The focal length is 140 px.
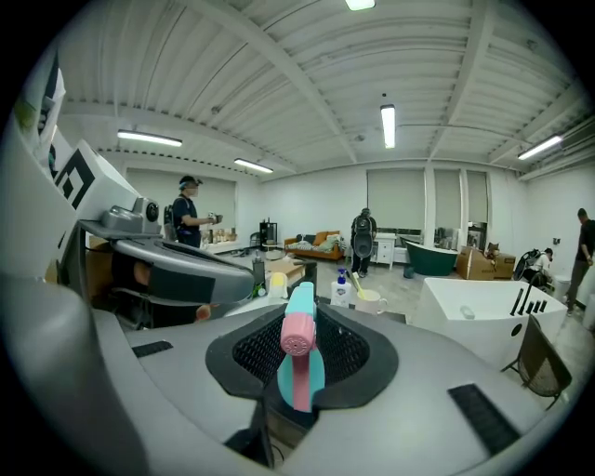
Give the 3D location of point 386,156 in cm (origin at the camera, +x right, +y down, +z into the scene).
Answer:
(210.0, -202.6, 295.6)

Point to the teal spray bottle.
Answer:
(300,354)

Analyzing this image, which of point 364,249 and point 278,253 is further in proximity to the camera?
point 278,253

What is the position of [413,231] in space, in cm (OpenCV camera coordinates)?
(285.9, -15.5, 309.8)

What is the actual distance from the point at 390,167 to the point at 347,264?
9.187ft

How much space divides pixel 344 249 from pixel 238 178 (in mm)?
4276

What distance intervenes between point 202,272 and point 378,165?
4303mm

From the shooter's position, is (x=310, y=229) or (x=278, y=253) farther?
(x=310, y=229)

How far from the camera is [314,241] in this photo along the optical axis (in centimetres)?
390.4

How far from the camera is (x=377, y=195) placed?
137.32 inches

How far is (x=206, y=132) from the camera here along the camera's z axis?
6.374 ft

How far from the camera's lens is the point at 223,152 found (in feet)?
9.952

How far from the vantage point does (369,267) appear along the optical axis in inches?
121.33

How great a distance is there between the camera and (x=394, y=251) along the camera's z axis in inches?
119.49

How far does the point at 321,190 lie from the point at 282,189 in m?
1.491

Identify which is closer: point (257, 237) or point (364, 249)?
point (364, 249)

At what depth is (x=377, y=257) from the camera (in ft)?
9.853

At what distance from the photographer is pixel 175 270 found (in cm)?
6.4
